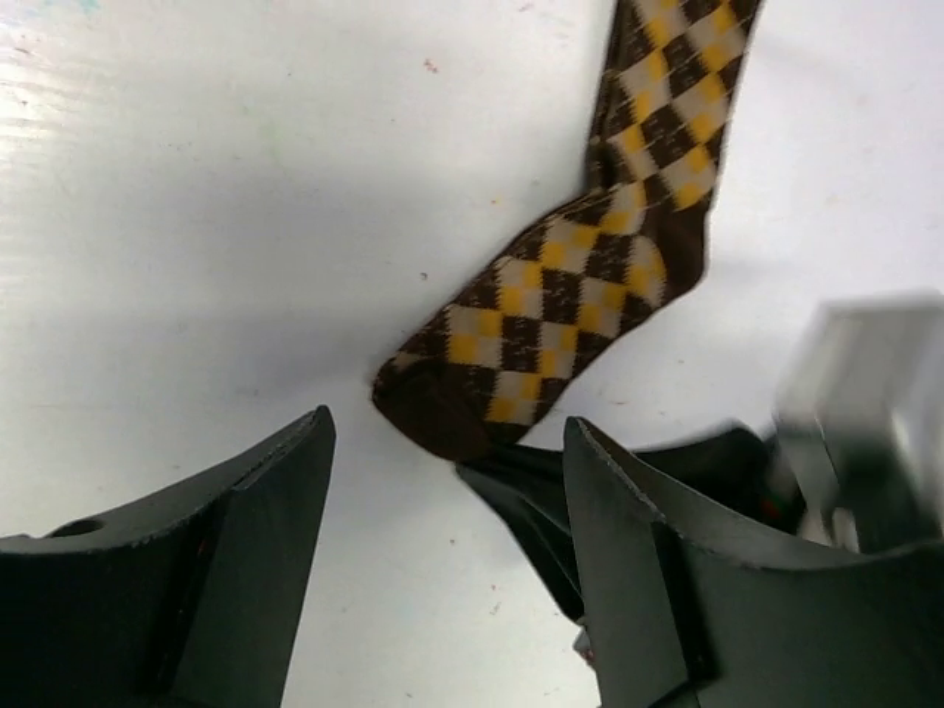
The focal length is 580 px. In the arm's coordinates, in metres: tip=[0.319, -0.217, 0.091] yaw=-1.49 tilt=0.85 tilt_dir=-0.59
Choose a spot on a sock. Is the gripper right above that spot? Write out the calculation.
Sock: at (611, 257)
Going straight down, the gripper lands at: (330, 359)
Error right in the image ≈ 0.126 m
Error up in the image ≈ 0.034 m
Image right, in the arm's axes = (cos(yaw), sin(yaw)) = (cos(-1.49), sin(-1.49)) = (0.081, -0.997)
Image up, in the arm's axes = (-sin(yaw), cos(yaw)) = (0.997, 0.081)
Move = error right × image right + error up × image up = 0.126 × (0.081, -0.997) + 0.034 × (0.997, 0.081) = (0.044, -0.123) m
Target = tip + move = (0.319, -0.217) + (0.044, -0.123) = (0.363, -0.340) m
Distance to move = √(0.044² + (-0.123)²) = 0.131 m
Lined up (within 0.02 m)? 0.131 ≥ 0.02, so no
